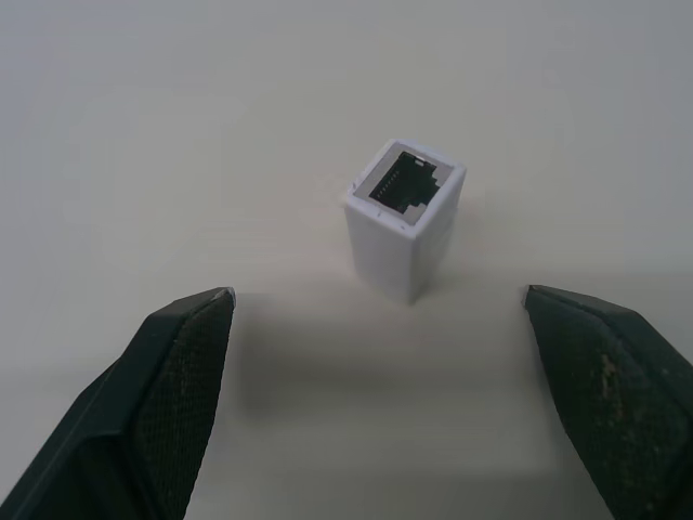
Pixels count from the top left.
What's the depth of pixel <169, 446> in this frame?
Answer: 6.6 centimetres
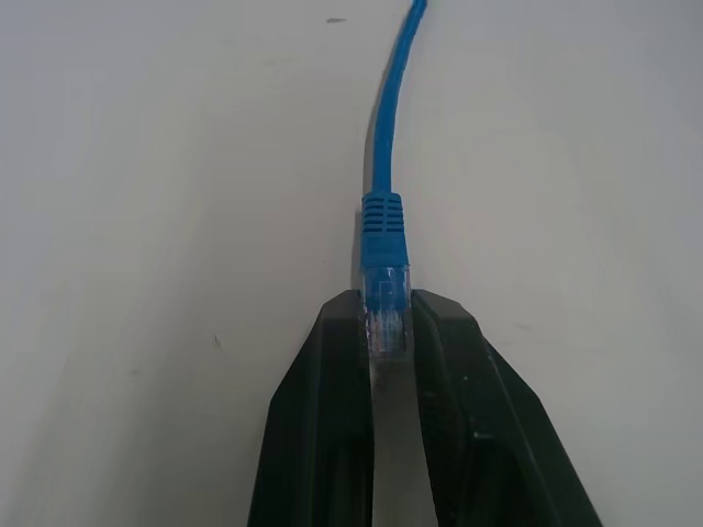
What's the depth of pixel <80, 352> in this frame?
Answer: 9.5 centimetres
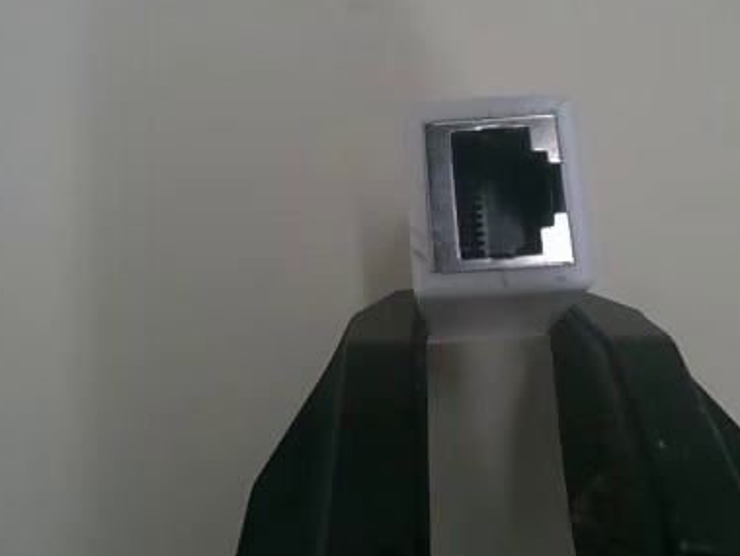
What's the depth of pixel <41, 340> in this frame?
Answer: 11.4 centimetres
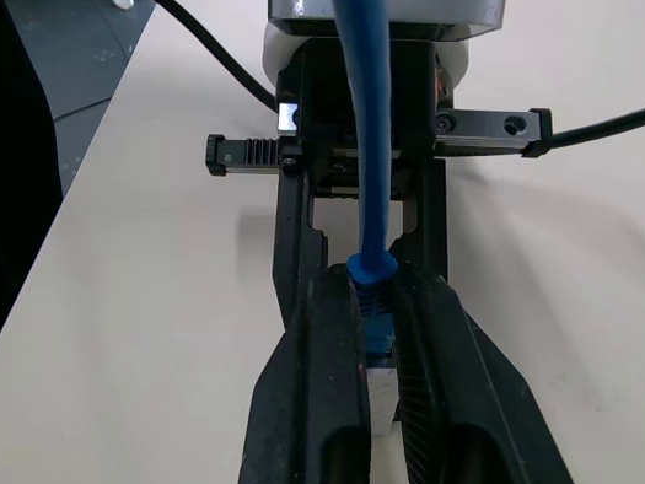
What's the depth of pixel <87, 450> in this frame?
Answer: 13.9 centimetres
